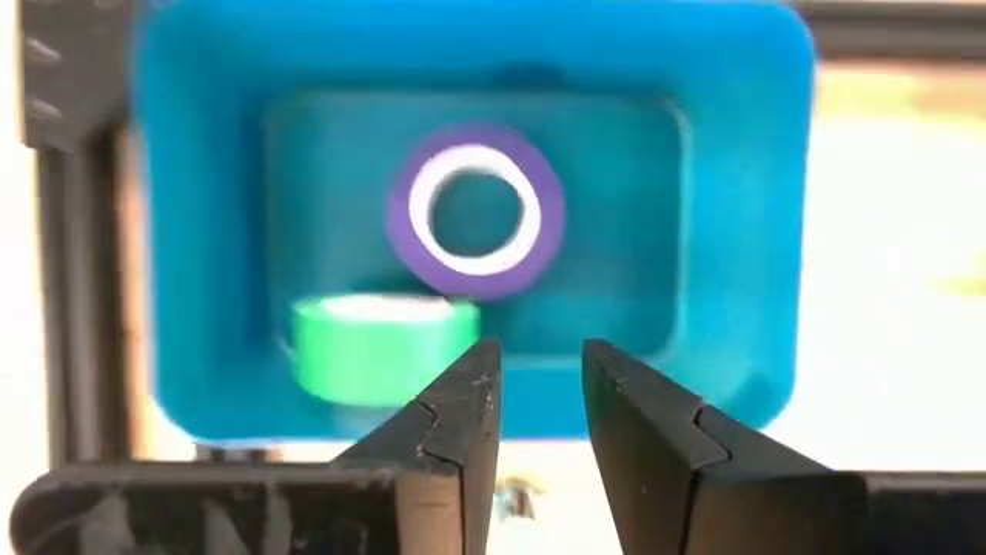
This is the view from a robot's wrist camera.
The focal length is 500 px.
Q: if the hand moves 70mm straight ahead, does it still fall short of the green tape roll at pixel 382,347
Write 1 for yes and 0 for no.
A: 0
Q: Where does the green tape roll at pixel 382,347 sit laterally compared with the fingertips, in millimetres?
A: 44mm to the left
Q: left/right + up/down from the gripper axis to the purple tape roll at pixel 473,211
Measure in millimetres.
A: 20mm to the left and 12mm up
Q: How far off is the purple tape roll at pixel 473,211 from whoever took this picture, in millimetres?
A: 204mm
